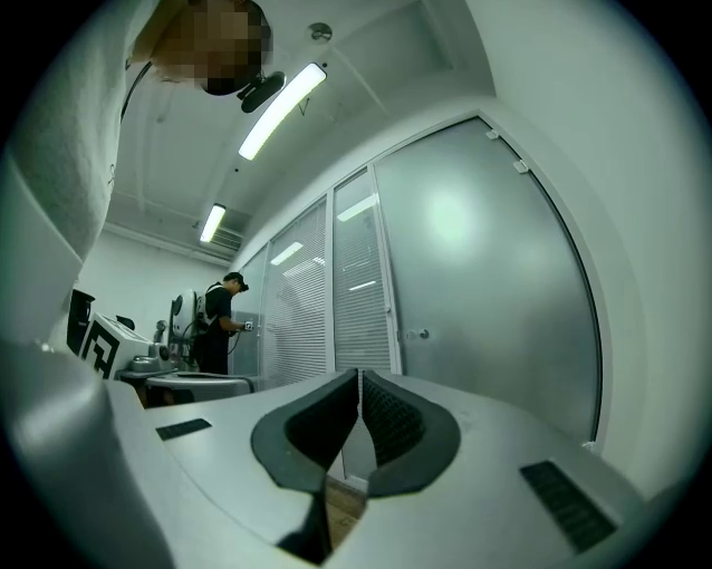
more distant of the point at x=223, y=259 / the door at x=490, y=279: point at x=223, y=259
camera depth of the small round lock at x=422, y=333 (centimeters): 71
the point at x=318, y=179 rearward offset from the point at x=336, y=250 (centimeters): 49
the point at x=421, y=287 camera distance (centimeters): 77
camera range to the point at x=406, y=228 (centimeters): 89
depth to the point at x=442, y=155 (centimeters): 83
